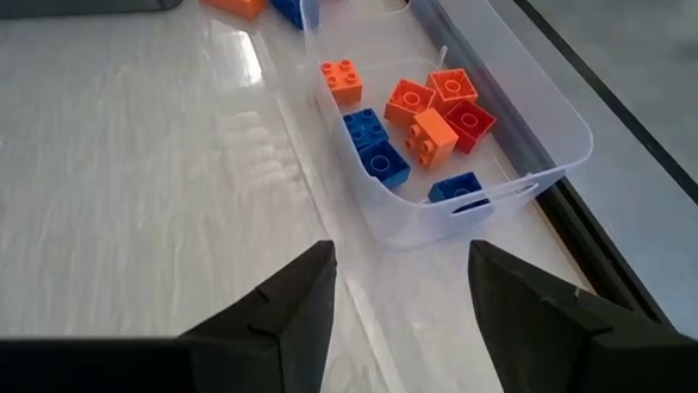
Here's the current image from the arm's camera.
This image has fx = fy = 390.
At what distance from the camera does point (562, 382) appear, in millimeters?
63 millimeters
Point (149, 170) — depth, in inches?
11.5 inches
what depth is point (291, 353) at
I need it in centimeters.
6.5 centimeters
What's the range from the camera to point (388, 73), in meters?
0.361 meters
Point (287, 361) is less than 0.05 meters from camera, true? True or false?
false
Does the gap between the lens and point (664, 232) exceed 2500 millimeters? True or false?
false
